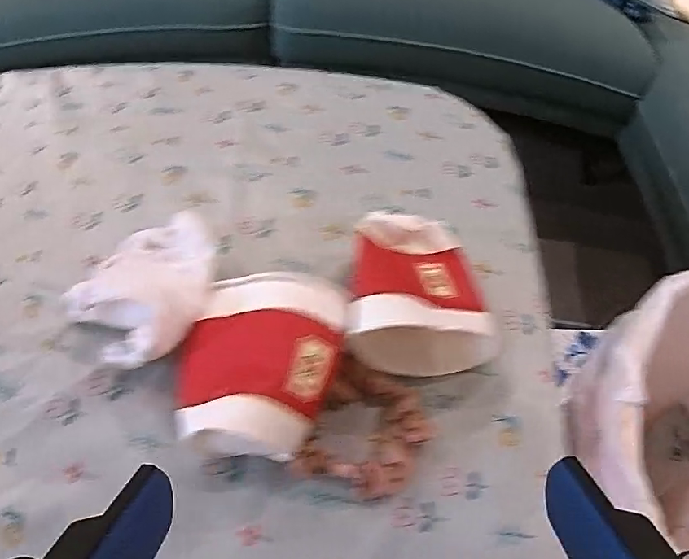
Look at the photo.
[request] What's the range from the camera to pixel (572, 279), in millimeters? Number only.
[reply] 908
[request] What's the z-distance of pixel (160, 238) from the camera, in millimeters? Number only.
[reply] 292
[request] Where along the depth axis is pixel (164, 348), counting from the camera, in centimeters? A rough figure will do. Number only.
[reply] 23
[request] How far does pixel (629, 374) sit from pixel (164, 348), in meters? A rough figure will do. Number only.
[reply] 0.25
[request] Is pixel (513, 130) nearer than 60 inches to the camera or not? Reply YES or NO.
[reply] YES
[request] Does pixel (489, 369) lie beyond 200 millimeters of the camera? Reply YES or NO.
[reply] YES
